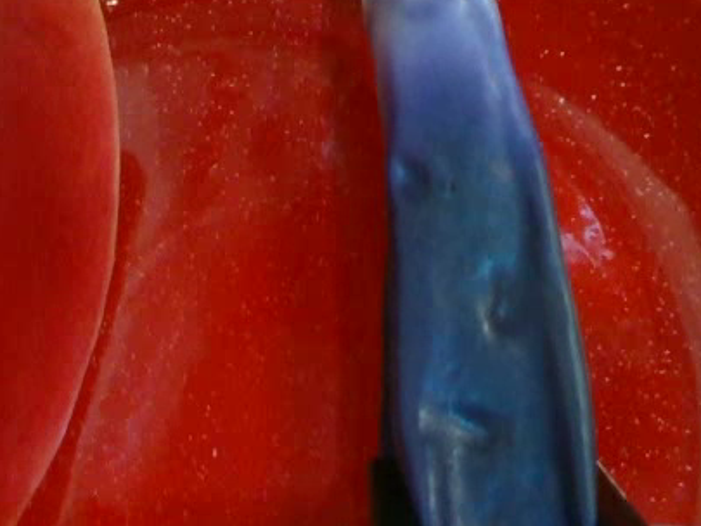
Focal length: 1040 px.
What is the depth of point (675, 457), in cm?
21.6
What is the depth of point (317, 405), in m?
0.22
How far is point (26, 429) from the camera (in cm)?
19.5
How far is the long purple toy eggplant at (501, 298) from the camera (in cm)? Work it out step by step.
Real span ≈ 2.8 cm
Edge pixels: (389, 304), (570, 295)
Span in the image = √((570 - 389)² + (304 - 295)²) = 181 px
Depth = focal length × real span / span in the image = 1040 × 2.8 / 181 = 16.1 cm
